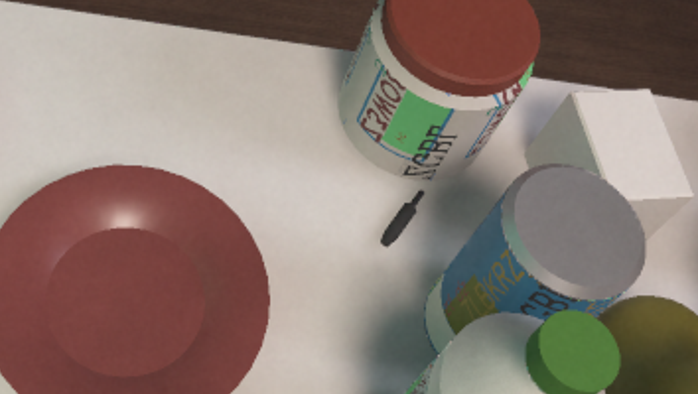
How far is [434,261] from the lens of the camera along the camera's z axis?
58.4cm

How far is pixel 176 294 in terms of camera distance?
53.3cm

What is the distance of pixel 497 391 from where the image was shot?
40.3 cm

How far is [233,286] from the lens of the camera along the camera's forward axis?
1.755ft

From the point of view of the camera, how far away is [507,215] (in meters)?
0.46

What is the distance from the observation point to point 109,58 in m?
0.59

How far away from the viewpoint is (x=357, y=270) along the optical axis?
1.867ft

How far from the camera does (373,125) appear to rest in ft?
1.88
